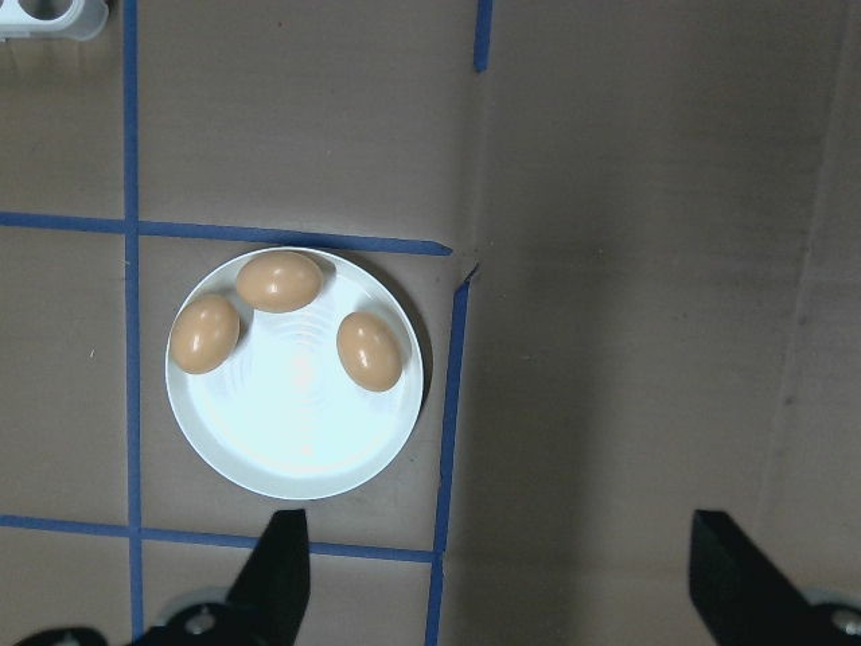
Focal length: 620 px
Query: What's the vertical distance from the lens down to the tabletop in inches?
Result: 17.1 inches.
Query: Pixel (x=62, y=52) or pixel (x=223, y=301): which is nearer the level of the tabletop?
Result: Pixel (x=62, y=52).
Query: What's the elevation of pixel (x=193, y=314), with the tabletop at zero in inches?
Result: 1.3 inches.
